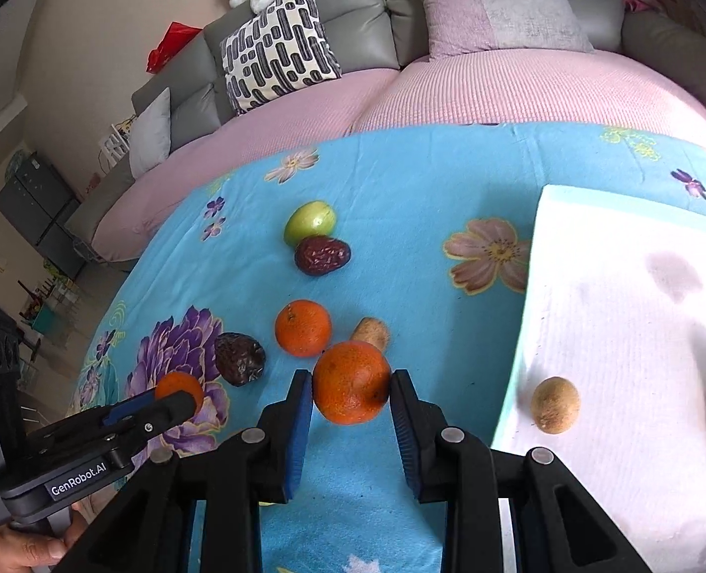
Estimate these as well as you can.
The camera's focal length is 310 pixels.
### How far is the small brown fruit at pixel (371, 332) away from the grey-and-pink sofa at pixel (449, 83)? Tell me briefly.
approx 467 millimetres

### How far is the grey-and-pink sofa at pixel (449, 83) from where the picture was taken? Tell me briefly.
Depth: 413 millimetres.

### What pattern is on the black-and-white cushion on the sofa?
Dark rounded bars on white

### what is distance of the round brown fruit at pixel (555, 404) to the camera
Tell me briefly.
It's roughly 104 millimetres from the lens.

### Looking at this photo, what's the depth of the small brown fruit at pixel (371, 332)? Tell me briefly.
I'd estimate 173 millimetres.

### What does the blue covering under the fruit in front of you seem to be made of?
It seems to be made of fabric.

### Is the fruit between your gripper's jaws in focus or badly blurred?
Reasonably in focus

